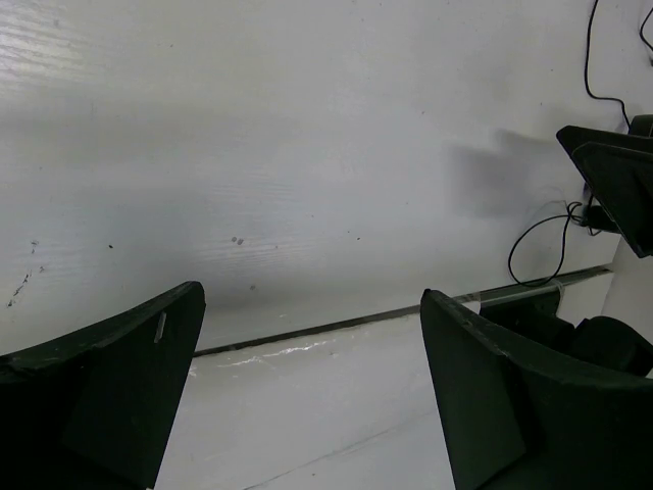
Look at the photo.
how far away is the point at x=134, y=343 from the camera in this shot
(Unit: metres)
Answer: approx. 0.099 metres
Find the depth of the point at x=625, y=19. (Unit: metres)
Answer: approx. 0.482 metres
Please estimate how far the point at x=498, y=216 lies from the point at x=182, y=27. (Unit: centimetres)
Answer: approx. 37.4 centimetres
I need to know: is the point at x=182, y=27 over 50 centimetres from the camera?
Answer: no
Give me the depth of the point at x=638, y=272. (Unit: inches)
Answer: approx. 26.9 inches
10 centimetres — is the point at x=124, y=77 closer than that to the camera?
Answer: no
